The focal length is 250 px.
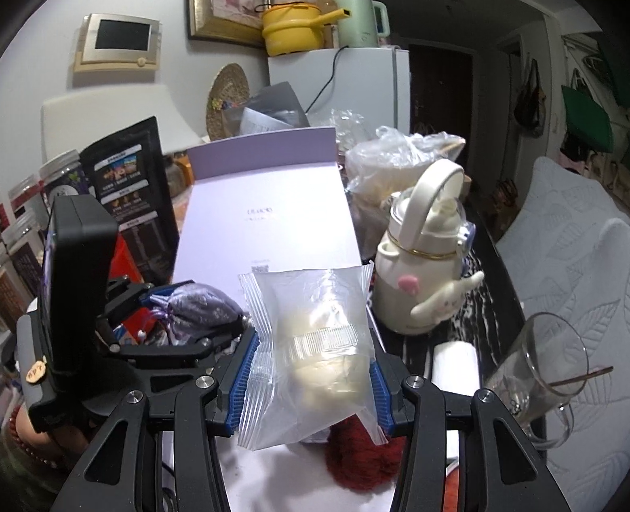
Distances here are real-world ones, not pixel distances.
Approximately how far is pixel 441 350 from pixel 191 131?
62.1 cm

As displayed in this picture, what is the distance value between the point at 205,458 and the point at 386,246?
228 millimetres

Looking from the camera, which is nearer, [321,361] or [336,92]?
[321,361]

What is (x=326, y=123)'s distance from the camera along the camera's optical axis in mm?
561

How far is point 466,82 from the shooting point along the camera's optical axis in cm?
227.9

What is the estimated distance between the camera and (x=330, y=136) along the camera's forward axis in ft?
1.080

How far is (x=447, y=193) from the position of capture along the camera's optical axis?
206 millimetres

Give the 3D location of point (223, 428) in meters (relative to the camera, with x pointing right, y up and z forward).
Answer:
(-0.028, -0.053, 0.060)

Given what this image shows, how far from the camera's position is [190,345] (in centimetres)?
13.6

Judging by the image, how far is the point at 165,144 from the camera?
0.414m

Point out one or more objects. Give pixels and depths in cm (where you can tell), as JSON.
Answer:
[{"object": "purple pouch", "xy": [200, 309], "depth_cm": 15.7}, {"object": "clear plastic bag", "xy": [311, 355]}]

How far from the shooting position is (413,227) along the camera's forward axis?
0.195 metres

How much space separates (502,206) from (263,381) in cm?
228.4

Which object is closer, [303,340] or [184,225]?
[303,340]

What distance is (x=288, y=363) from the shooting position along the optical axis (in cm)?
9.4

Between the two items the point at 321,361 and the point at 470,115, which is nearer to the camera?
the point at 321,361

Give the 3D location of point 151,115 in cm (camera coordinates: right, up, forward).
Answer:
(-36.4, 32.2, 40.6)

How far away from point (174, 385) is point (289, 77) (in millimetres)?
952
